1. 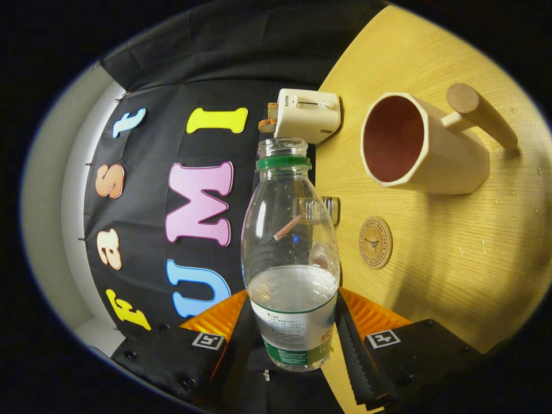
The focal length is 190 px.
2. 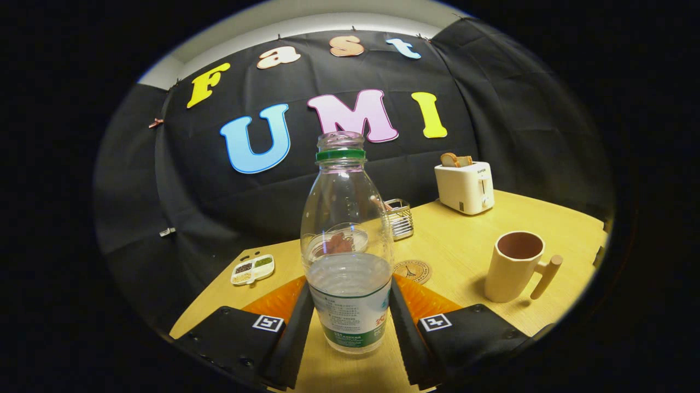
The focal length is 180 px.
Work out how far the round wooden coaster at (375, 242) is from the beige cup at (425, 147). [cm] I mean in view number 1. 22.6 centimetres.
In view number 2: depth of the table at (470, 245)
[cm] 33.2 centimetres.
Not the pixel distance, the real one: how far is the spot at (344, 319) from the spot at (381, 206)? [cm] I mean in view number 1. 23.4 centimetres.
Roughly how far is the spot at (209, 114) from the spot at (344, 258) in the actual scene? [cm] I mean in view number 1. 85.0 centimetres.
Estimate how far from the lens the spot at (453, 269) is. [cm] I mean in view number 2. 27.7 centimetres.
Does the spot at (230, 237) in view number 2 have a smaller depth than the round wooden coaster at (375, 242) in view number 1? No.
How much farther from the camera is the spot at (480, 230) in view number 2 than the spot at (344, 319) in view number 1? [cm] 29.4 centimetres.
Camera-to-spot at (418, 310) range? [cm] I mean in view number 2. 7.9 centimetres.
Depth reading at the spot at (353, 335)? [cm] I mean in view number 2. 9.7 centimetres.
